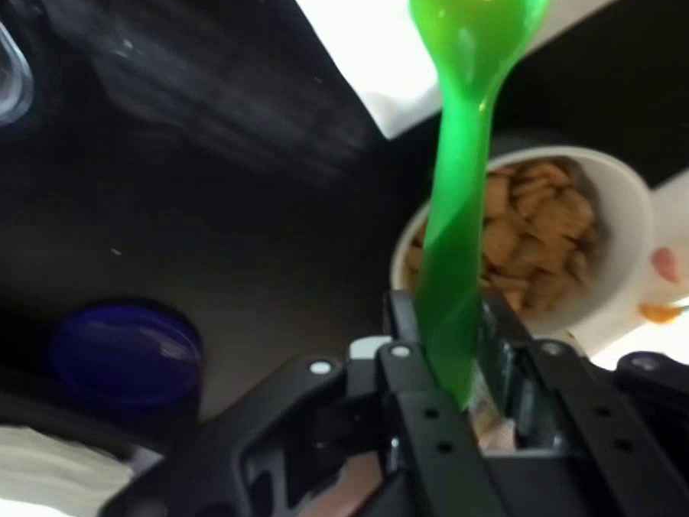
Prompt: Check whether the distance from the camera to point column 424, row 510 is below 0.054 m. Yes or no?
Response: no

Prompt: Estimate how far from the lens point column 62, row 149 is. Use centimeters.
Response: 26.4 cm, roughly.

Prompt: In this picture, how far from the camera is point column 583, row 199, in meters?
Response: Maybe 0.260 m.

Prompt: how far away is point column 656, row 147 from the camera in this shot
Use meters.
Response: Estimated at 0.289 m.

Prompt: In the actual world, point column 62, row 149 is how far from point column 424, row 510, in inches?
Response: They're about 9.9 in apart.

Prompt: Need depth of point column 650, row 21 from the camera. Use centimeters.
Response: Depth: 24.7 cm.

